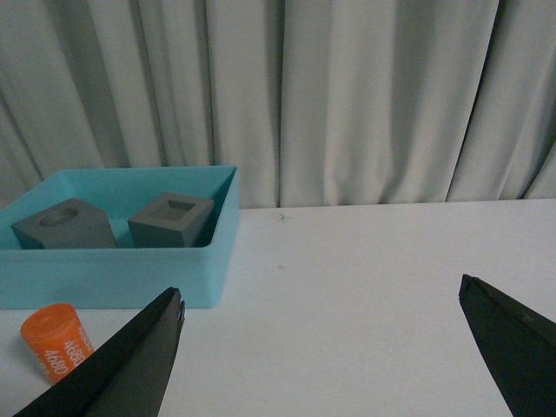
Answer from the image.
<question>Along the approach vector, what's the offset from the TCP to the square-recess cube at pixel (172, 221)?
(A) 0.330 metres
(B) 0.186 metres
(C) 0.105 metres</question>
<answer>A</answer>
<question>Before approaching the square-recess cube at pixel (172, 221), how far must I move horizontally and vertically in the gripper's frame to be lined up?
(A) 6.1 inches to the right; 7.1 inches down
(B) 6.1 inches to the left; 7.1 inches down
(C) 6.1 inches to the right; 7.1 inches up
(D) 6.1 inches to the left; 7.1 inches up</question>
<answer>B</answer>
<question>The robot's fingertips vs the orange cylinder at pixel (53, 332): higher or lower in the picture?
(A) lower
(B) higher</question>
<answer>B</answer>
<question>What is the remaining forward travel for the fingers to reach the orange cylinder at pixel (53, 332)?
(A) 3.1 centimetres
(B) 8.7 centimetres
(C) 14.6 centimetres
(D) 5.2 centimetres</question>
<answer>C</answer>
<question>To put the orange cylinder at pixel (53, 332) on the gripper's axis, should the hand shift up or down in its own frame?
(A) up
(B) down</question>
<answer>B</answer>
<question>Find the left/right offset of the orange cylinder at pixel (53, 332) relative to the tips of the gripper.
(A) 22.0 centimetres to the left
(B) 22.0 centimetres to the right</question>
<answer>A</answer>
